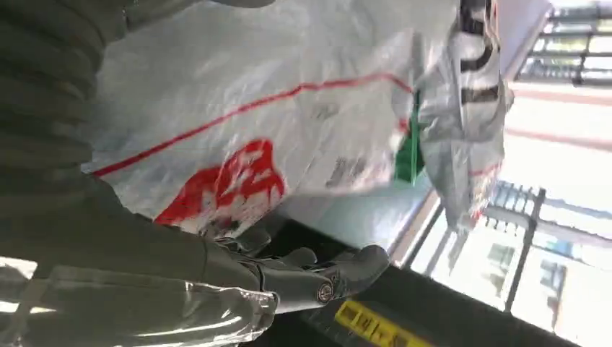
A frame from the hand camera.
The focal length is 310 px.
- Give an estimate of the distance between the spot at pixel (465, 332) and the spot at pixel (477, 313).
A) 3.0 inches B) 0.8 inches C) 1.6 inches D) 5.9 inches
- B
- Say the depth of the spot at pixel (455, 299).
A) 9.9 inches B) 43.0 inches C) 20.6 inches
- A
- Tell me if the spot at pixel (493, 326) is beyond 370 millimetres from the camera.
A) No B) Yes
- A
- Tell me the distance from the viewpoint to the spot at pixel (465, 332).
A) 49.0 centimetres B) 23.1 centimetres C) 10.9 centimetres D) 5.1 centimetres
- B
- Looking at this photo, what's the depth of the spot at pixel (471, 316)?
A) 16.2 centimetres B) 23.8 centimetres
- B
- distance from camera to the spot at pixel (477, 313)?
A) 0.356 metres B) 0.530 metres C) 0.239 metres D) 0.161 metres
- C
